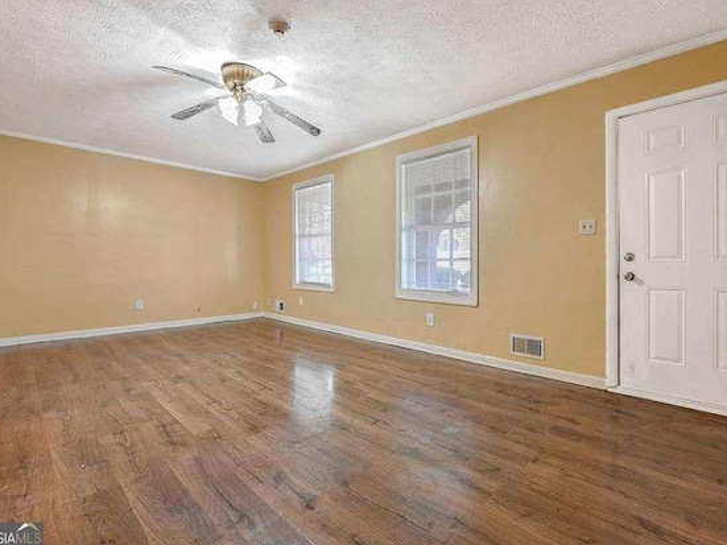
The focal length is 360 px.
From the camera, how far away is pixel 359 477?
169 cm

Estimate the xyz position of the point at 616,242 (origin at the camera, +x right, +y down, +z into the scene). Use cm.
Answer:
(192, -23, 264)

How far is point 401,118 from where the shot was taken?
374 centimetres

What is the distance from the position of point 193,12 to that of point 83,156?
379 centimetres

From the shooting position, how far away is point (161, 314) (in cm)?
555

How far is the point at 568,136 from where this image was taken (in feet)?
9.39

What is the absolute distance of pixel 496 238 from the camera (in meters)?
3.36

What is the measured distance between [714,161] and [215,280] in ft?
20.3

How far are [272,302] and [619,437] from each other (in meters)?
5.49

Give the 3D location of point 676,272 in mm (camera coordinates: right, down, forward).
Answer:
(2175, 0, 2397)

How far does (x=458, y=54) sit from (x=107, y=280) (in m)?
5.16

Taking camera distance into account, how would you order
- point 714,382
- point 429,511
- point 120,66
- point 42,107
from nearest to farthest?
point 429,511 < point 714,382 < point 120,66 < point 42,107

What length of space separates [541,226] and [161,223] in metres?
5.21

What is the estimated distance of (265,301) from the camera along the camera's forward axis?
669 cm

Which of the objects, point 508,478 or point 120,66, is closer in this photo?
point 508,478

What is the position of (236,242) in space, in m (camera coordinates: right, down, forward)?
(-2.19, -0.53, 6.41)

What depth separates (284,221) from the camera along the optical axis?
6.24 m

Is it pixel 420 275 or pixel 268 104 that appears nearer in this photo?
pixel 268 104

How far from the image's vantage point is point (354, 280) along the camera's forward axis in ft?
16.0

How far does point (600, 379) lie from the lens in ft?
8.89

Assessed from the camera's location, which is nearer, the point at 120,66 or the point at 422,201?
the point at 120,66

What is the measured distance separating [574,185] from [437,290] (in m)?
1.68

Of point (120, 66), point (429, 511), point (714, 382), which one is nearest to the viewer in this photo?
point (429, 511)
